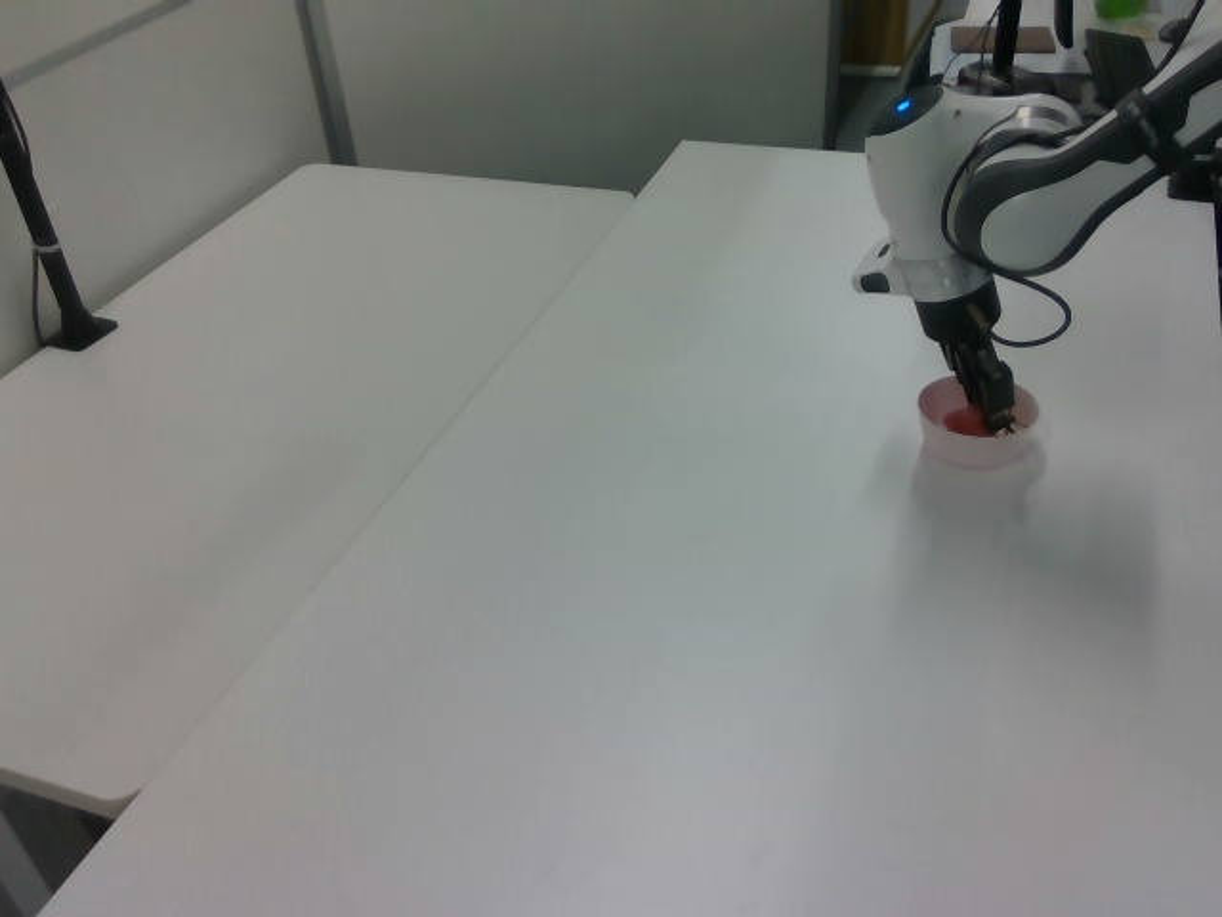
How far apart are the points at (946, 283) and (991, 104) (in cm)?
15.9
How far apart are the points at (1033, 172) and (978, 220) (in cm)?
5.4
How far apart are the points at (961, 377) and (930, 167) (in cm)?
27.2
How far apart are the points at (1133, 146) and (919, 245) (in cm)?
21.5
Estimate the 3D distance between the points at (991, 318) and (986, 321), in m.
0.008
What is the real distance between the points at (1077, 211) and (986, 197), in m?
0.068
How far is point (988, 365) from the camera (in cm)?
110.1
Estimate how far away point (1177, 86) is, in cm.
83.3
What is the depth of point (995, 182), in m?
0.906
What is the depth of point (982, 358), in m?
1.107
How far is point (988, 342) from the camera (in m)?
1.101
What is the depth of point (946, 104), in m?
0.974
